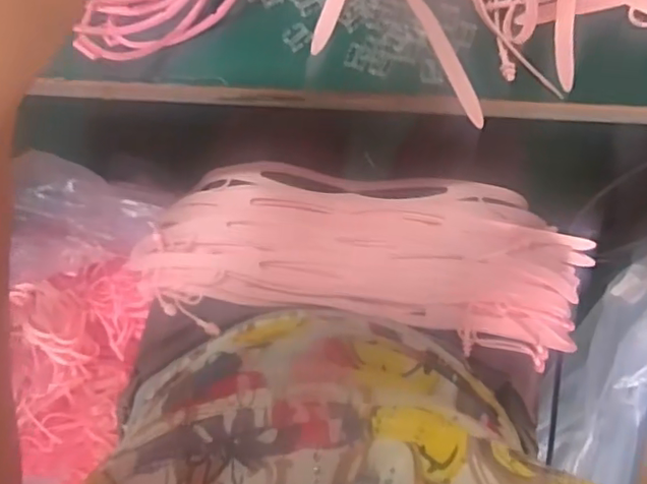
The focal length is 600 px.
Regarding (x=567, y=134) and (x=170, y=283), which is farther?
(x=567, y=134)

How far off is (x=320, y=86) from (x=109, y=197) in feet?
1.095

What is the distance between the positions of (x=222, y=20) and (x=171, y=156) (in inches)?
29.19

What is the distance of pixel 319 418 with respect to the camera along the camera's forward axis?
13.33 inches

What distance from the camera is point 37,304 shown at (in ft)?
3.190

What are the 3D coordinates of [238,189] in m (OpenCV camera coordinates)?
(-0.079, -0.049, 0.564)

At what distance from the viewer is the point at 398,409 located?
0.358m

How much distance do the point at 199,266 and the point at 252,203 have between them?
0.075 m

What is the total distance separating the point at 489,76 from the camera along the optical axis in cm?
44.3

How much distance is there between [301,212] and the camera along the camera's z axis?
558 millimetres

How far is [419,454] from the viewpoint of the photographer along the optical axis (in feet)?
1.026

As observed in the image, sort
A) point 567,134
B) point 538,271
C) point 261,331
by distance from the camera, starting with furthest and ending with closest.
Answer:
point 567,134, point 538,271, point 261,331

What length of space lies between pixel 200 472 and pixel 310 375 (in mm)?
153

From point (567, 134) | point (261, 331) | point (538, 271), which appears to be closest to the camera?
point (261, 331)

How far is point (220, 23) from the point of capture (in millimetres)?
456

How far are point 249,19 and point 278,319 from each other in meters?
0.239

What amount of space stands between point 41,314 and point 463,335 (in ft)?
2.373

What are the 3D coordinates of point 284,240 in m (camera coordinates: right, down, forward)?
(-0.035, -0.001, 0.541)

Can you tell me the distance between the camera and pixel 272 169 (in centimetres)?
58.7

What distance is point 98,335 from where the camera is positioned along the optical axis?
103.5 centimetres

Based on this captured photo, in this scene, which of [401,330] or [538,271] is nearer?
[401,330]

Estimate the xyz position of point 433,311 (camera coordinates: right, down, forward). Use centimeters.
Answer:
(9.6, 6.1, 52.6)
